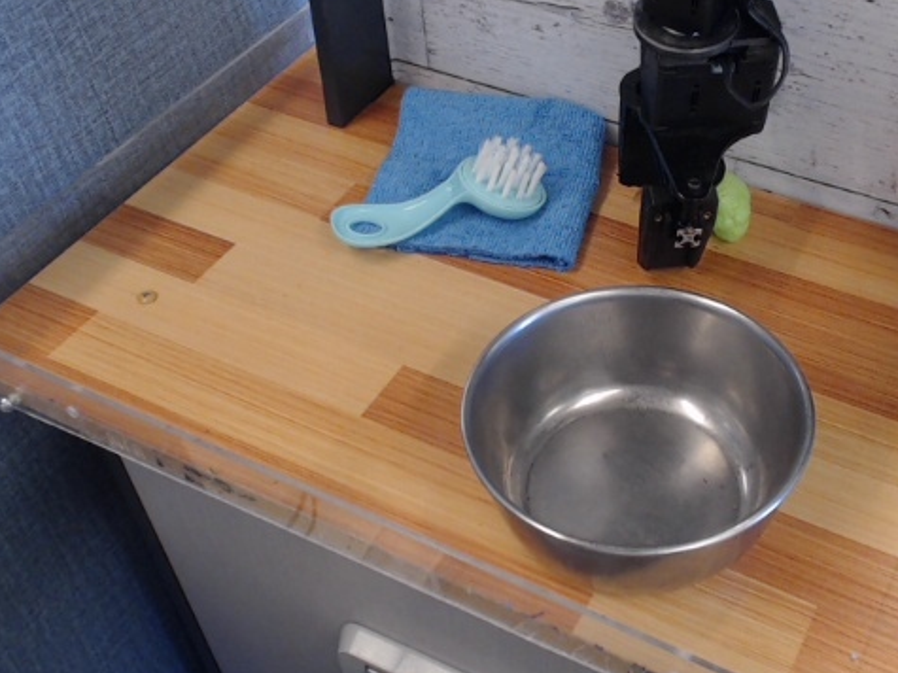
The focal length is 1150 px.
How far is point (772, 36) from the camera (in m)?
0.434
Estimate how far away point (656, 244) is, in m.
0.475
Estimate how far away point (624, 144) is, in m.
0.518
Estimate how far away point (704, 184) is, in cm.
44.2
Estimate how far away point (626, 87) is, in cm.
49.7
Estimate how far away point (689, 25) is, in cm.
42.0
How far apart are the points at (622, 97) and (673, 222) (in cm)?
7.4
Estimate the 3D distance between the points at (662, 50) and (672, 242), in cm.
9.3
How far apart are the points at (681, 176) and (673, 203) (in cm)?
1.4
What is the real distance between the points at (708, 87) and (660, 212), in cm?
5.2
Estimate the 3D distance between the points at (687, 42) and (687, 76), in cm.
1.8
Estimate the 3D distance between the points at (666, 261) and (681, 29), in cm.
11.1
